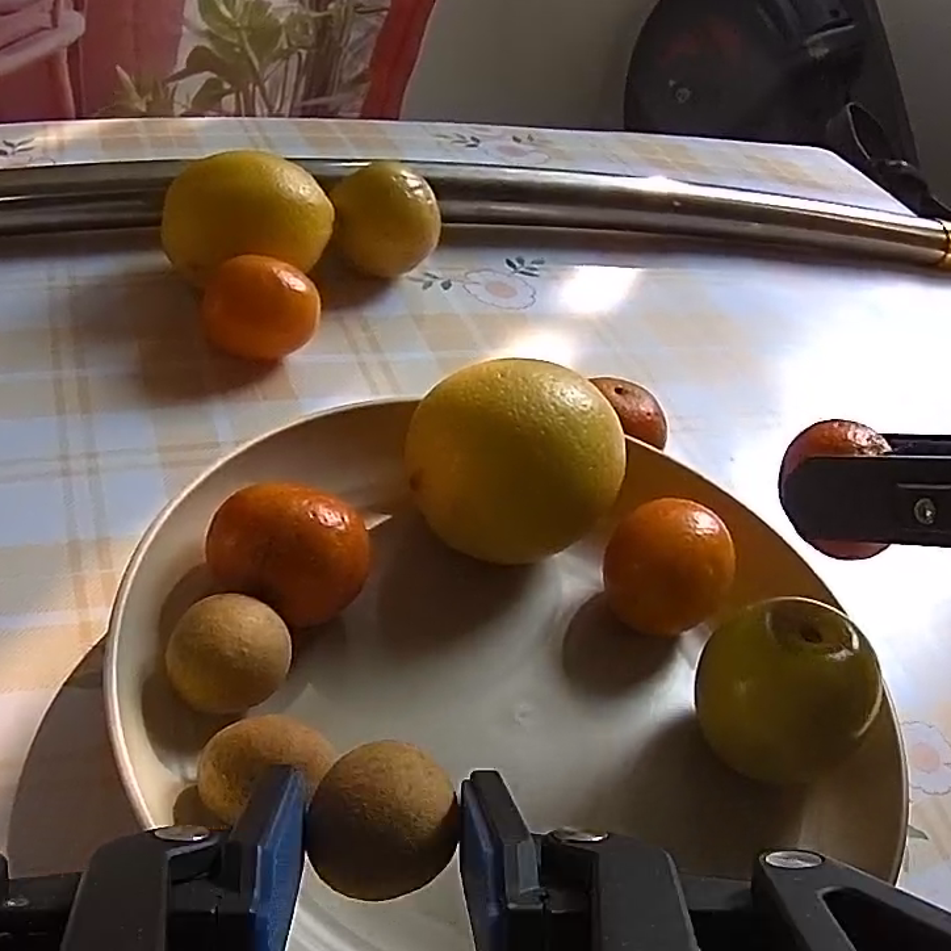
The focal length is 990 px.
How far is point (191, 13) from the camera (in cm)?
78.7
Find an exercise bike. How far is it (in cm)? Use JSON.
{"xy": [816, 12], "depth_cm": 104.0}
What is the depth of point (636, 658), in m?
0.26
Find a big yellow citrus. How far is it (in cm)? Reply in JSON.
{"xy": [516, 461], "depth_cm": 24.5}
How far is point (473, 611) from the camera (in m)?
0.26
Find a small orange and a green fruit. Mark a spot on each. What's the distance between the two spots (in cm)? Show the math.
Small orange: at (260, 308), depth ≈ 31.3 cm
Green fruit: at (786, 691), depth ≈ 21.6 cm
Offset across the image ≈ 17.5 cm
Depth offset = 31.3 - 21.6 = 9.7 cm
Straight-line distance = √(offset across the image² + depth offset²) = √(17.5² + 9.7²) = 20.0 cm
